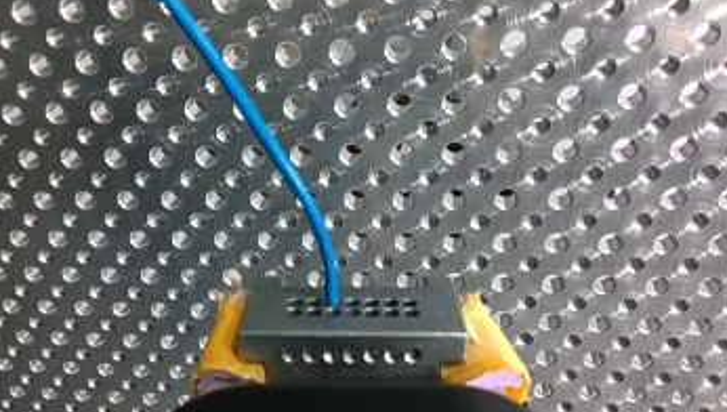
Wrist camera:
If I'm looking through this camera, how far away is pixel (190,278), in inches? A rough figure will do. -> roughly 12 inches
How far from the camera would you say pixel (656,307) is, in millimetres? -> roughly 265 millimetres
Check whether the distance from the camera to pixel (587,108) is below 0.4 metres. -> yes
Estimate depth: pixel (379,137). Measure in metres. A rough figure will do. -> roughly 0.24 metres
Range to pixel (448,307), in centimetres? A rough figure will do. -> roughly 12 centimetres
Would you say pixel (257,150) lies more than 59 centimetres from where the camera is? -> no
